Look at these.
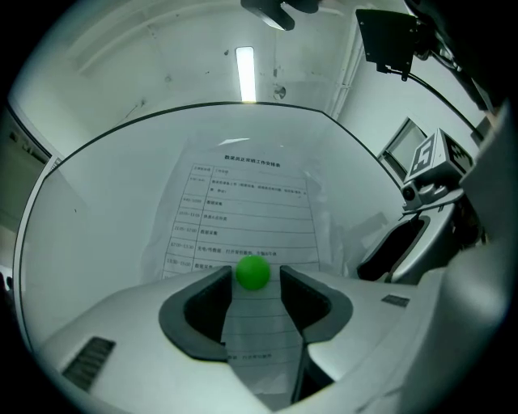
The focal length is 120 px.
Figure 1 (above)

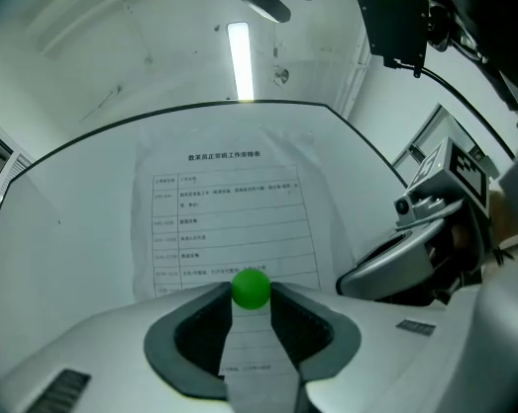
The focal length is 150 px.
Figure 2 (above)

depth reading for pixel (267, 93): 184 centimetres
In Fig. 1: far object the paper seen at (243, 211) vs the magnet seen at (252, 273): the paper
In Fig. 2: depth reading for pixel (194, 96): 165 centimetres
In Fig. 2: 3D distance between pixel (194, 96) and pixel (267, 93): 101 centimetres
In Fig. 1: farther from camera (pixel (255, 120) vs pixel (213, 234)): pixel (255, 120)
